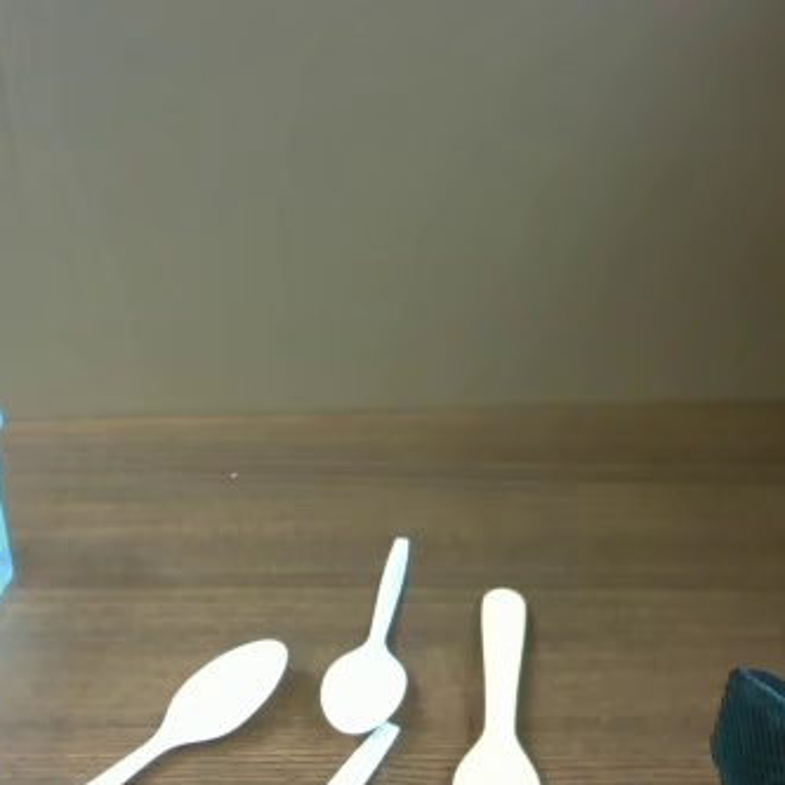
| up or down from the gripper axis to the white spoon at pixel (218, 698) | down |
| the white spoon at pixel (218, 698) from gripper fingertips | 10.6 inches |
